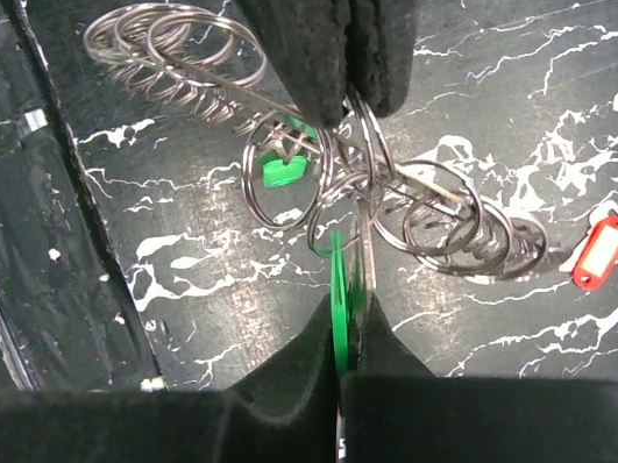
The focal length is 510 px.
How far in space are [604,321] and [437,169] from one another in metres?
0.148

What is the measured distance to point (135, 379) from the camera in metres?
0.314

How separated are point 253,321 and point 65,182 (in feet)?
0.427

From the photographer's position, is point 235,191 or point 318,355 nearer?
point 318,355

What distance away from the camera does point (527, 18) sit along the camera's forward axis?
28.0cm

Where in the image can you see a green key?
(340,286)

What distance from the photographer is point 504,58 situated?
0.930ft

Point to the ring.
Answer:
(430, 221)

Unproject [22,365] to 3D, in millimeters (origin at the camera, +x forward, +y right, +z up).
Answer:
(311, -163, -78)

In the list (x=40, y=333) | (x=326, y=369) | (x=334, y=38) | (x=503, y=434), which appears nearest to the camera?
(x=503, y=434)

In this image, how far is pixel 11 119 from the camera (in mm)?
298

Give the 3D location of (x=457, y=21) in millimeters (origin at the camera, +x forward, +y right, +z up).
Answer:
(282, 85, 120)

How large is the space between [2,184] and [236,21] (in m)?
0.157

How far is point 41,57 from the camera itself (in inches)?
11.49

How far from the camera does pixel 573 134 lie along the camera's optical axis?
0.941ft

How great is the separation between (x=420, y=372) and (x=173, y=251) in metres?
0.239

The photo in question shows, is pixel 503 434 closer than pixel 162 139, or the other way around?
pixel 503 434

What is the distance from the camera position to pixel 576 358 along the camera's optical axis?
0.992 feet

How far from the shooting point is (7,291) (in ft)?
1.011
